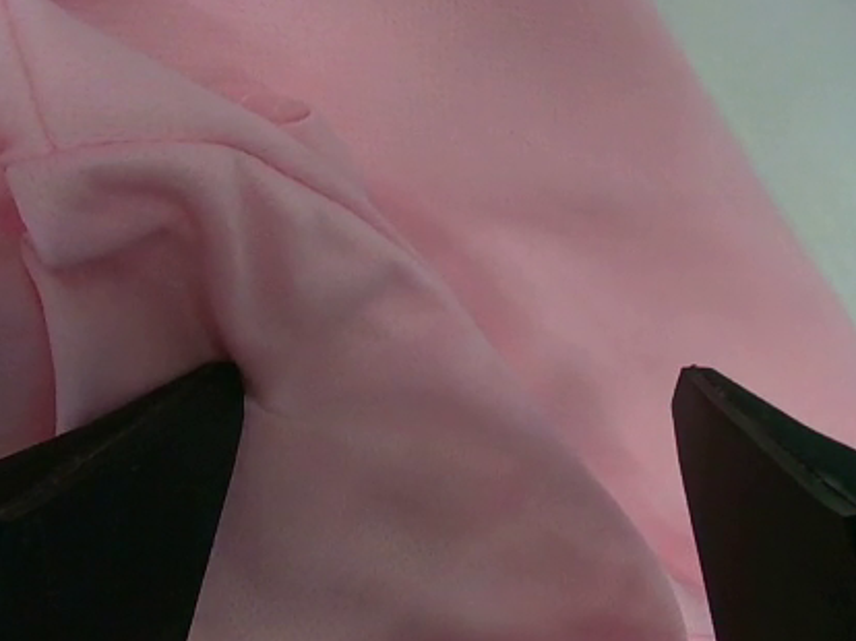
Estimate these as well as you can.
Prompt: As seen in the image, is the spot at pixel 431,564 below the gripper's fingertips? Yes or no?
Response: yes

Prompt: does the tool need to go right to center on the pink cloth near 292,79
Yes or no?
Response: no

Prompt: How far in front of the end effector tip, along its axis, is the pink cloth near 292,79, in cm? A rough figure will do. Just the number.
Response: 4

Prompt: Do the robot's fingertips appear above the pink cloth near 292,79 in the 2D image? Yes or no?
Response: no

